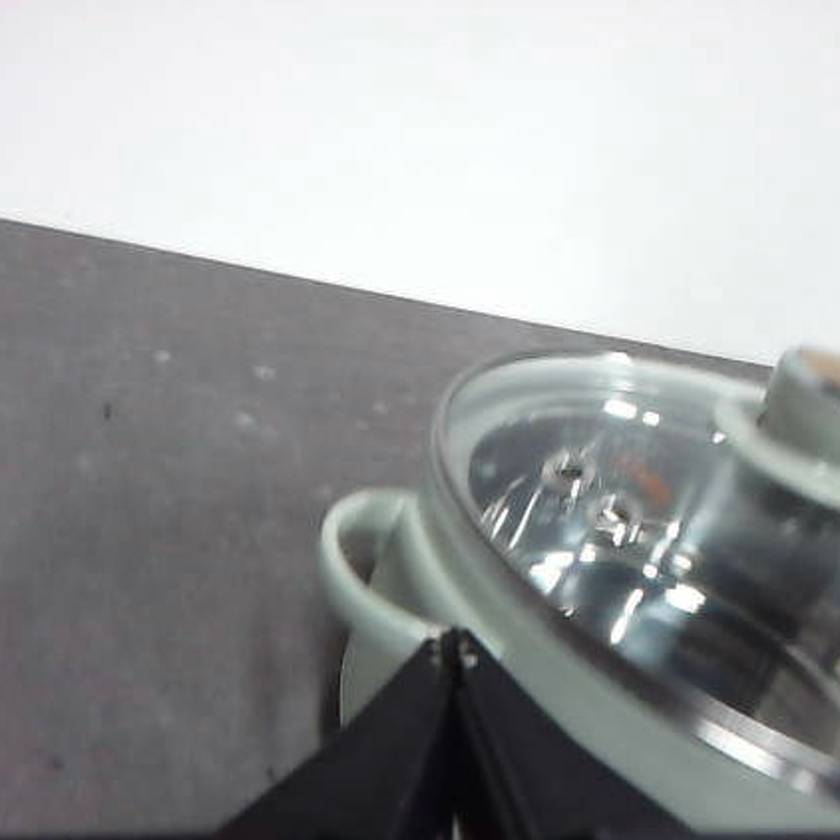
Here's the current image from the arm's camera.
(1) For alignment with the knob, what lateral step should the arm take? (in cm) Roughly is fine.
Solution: 11cm right
